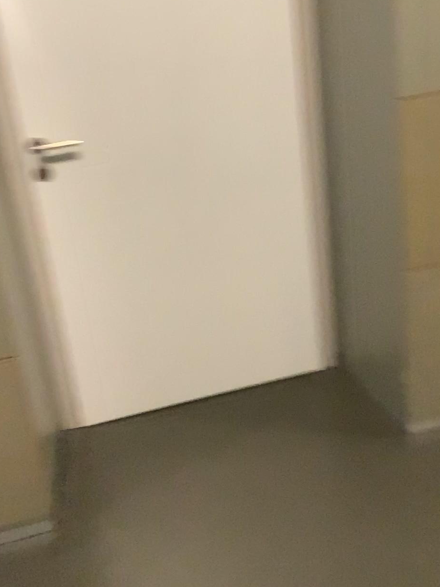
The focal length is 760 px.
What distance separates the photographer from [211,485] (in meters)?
2.35

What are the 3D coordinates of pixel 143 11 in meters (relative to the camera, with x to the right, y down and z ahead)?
(-0.23, -0.84, 2.22)

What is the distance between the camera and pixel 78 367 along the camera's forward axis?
104 inches

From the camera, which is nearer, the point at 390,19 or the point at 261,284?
the point at 390,19

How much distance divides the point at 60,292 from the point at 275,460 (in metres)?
0.88

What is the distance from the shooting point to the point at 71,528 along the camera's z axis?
2252 mm

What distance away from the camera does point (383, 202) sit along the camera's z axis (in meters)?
2.15

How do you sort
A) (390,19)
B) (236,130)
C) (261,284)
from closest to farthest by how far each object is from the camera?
1. (390,19)
2. (236,130)
3. (261,284)

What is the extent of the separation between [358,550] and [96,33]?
162 centimetres

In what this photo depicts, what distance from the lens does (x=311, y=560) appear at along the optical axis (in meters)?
2.04

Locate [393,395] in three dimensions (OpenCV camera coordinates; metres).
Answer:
(0.56, 0.33, 2.47)

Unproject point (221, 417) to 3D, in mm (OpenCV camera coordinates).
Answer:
(7, 422, 2670)

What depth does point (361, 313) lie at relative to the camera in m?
2.50

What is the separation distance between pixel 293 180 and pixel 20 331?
1.02 metres

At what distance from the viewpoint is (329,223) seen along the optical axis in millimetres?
2557

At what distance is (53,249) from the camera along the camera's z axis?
8.06 feet

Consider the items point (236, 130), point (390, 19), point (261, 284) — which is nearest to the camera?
point (390, 19)

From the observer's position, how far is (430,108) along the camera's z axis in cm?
204

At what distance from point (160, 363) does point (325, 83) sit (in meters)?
1.11

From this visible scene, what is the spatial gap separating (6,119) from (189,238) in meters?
0.75

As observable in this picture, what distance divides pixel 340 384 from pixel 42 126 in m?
1.35
